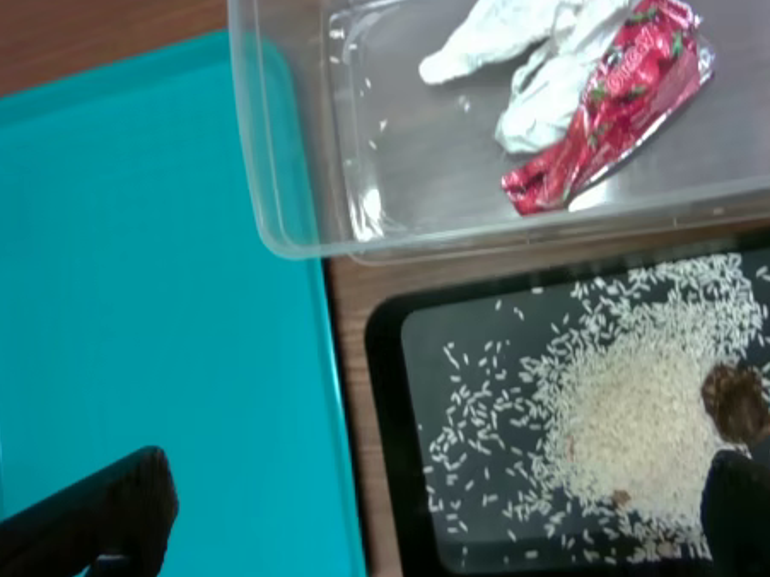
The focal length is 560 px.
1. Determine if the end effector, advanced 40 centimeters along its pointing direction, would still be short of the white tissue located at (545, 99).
No.
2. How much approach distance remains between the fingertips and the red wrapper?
Approximately 23 centimeters.
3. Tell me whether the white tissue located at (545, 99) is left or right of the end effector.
Right.
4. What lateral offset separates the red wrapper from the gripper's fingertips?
Right: 11 centimeters.
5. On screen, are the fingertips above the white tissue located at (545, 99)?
No.
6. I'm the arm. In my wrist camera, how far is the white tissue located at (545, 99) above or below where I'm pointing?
Up: 3 centimeters.
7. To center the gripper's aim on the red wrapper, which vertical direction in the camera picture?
Up.
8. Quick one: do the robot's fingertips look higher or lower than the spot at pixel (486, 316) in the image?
Lower.
